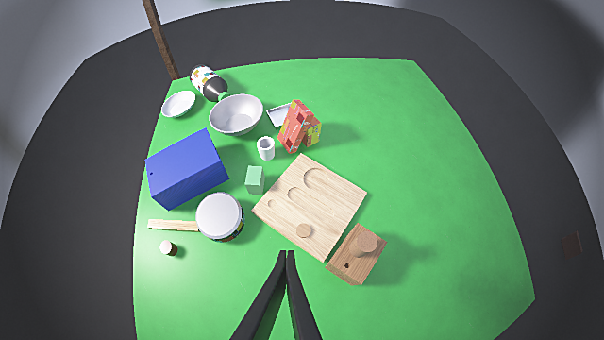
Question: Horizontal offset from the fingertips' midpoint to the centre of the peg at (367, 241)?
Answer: 10 centimeters

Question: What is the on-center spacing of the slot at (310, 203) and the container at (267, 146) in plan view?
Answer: 14 centimeters

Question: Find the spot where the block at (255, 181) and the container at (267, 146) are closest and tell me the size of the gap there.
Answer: 4 centimeters

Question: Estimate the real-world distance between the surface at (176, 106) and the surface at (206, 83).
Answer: 12 centimeters

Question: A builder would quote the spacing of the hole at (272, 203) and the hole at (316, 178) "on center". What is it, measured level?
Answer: 9 centimeters

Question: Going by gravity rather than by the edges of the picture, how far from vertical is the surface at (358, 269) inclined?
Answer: 90°

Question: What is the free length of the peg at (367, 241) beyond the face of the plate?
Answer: 4 centimeters

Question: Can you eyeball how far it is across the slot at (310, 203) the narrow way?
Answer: 3 centimeters

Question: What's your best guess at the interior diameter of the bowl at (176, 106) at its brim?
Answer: 10 centimeters

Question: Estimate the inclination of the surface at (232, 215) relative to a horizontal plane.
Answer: 1°

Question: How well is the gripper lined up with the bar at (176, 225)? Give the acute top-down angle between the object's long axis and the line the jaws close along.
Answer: 3°

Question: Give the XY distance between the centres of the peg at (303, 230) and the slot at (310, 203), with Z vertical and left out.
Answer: 5 centimeters

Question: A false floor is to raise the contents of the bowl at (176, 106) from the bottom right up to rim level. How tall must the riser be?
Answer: 2 centimeters

